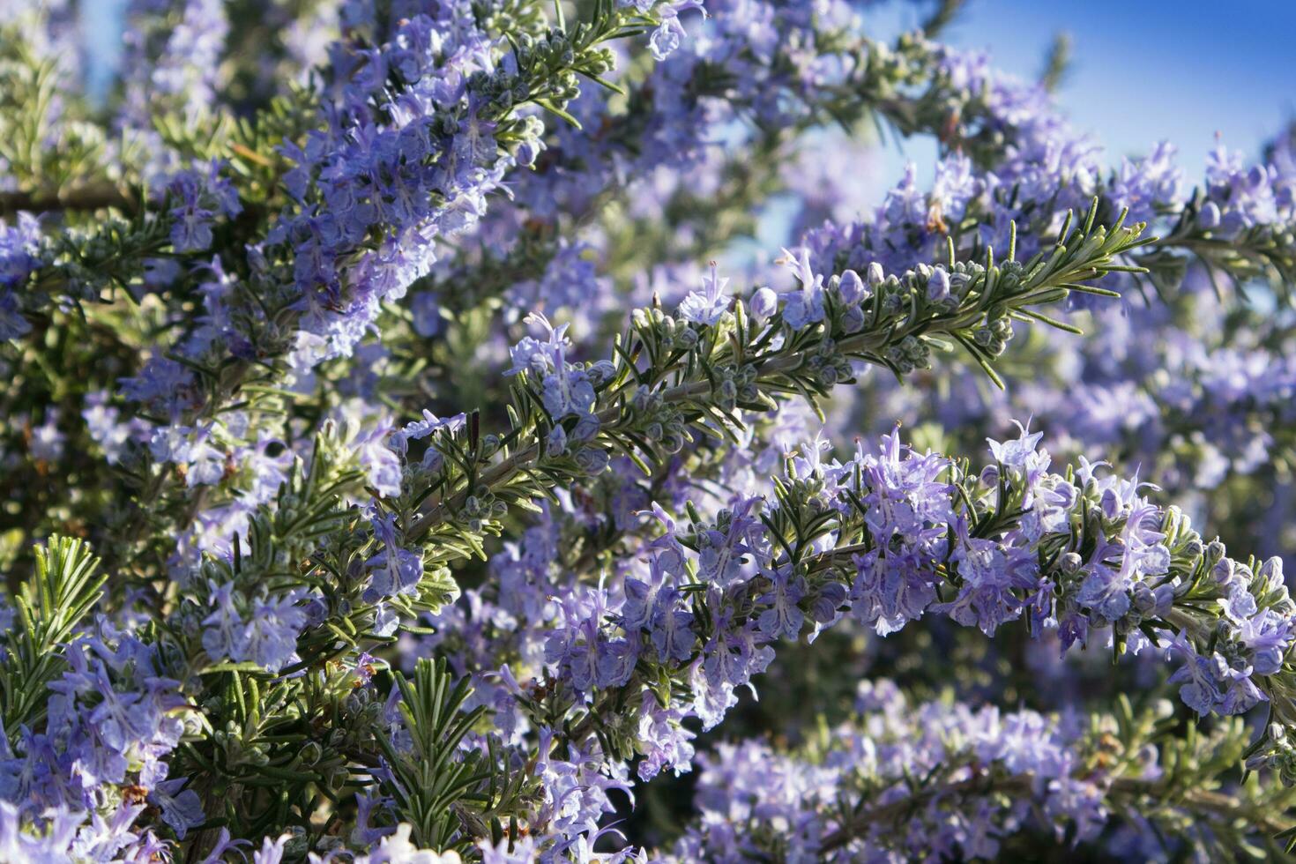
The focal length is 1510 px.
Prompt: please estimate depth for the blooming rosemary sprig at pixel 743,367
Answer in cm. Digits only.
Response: 33.2

